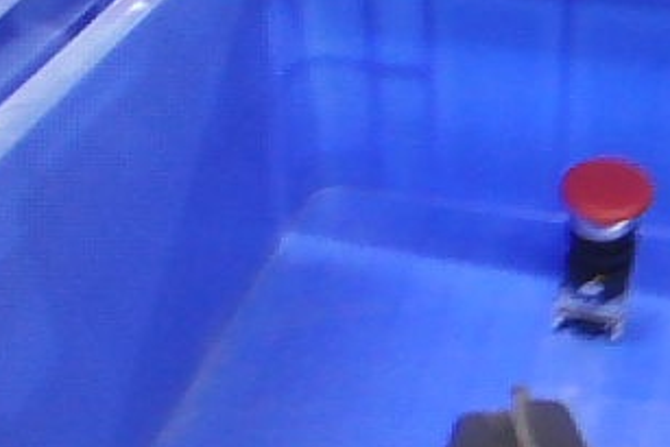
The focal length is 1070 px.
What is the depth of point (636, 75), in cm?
48.0
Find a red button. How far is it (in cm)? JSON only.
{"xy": [609, 192], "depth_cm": 43.9}
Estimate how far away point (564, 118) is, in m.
0.503
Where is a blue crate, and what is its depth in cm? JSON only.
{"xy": [138, 373], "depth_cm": 41.0}
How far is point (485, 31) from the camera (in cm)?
48.6
